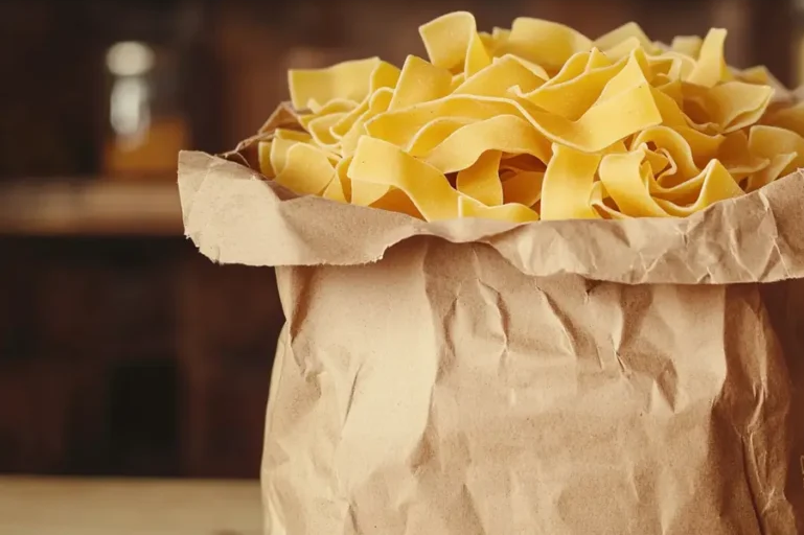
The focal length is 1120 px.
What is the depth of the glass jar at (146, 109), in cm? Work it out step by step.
Edges: (144, 42), (143, 177)
Actual span ≈ 13.5 cm
Span in the image = √((144 - 143)² + (177 - 42)²) = 135 px
Depth = focal length × actual span / span in the image = 1120 × 13.5 / 135 = 112.0 cm
